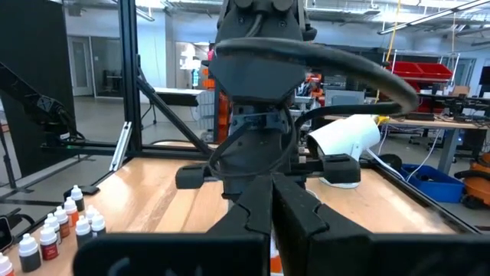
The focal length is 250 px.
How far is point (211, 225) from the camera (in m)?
0.438
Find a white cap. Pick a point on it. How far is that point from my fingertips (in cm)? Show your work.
Where the fingertips would meet: at (270, 181), depth ≈ 10.9 cm
White cap: at (27, 244), depth ≈ 31.2 cm
Forward = object depth - fingertip depth = 31.2 - 10.9 = 20.3 cm
Right of the fingertips ≈ -28.8 cm
Down from the fingertips ≈ 11.6 cm
Total distance = sqrt(forward^2 + right^2 + down^2) = sqrt(20.3^2 + (-28.8)^2 + 11.6^2) = 37.1 cm
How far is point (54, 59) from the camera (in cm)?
233.6
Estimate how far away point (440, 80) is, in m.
3.475
